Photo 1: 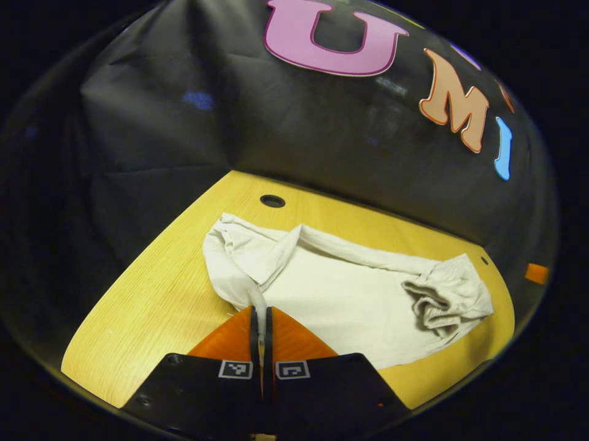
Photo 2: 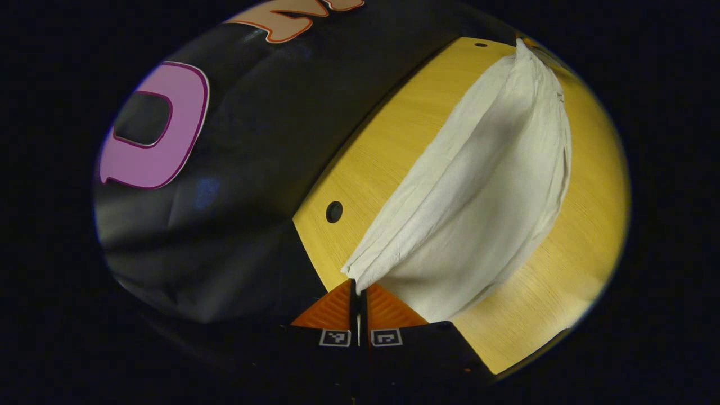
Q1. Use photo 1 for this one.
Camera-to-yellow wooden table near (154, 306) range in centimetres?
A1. 14.2

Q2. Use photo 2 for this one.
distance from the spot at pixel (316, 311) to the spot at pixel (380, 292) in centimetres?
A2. 4.5

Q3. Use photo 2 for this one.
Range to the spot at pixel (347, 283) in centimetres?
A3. 12.3

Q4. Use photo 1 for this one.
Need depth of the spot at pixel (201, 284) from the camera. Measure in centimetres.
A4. 18.8

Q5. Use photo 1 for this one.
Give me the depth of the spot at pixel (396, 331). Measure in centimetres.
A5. 17.9

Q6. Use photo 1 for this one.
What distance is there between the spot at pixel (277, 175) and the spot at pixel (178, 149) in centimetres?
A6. 25.3

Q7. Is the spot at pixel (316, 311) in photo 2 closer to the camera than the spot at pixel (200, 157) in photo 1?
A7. Yes.

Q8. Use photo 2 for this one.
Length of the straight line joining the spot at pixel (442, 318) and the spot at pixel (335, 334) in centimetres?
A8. 15.6

